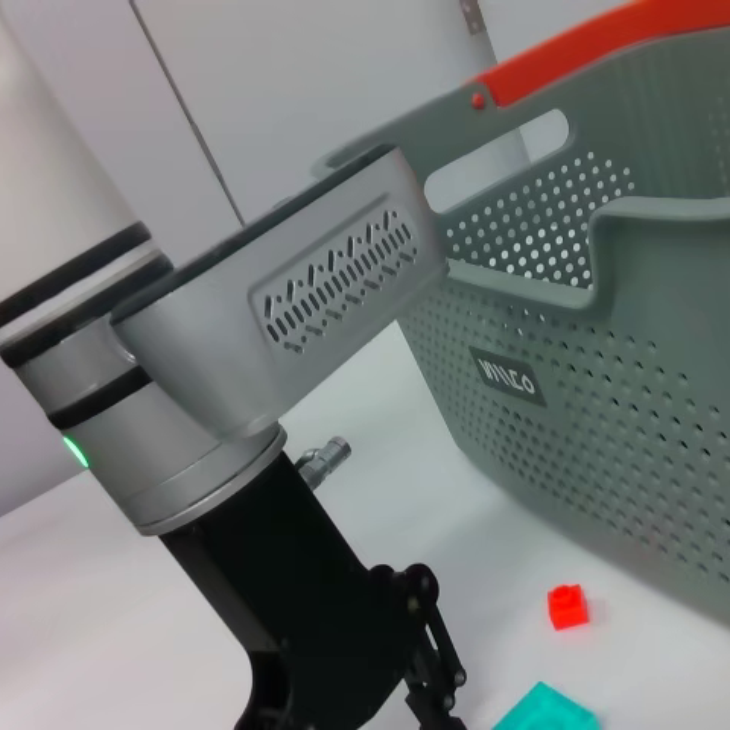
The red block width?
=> Something like 18 millimeters.
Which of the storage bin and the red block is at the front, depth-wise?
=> The storage bin, it seems.
